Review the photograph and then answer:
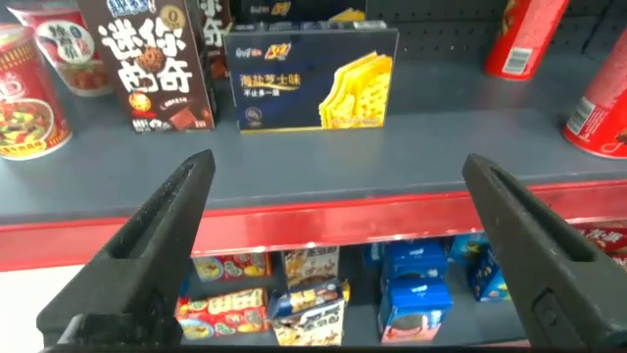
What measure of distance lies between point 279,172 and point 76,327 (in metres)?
0.223

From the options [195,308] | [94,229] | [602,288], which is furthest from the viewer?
[195,308]

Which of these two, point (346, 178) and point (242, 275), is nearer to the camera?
point (346, 178)

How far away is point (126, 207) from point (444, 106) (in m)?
0.344

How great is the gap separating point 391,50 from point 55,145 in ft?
1.034

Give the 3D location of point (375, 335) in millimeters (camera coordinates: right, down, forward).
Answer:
(104, 260, 536)

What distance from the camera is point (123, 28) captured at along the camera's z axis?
25.0 centimetres

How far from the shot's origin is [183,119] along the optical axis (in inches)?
12.10

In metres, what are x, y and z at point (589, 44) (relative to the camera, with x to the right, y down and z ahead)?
(0.446, -0.219, 0.516)

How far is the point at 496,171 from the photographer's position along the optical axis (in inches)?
4.33

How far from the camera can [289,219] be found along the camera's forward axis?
0.258 meters

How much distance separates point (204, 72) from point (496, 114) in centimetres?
32.1

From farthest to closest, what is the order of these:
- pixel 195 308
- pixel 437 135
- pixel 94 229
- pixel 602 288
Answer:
pixel 195 308
pixel 437 135
pixel 94 229
pixel 602 288

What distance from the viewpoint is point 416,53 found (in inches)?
18.66

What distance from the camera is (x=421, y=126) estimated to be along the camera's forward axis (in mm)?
342

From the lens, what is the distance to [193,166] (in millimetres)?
112

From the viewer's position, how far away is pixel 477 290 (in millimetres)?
591

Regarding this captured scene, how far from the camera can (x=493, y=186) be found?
104 mm

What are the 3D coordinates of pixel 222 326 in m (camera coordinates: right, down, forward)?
(-0.148, 0.239, 0.524)

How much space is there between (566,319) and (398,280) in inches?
17.67

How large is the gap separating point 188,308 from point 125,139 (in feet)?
1.037

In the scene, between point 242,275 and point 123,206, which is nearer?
point 123,206
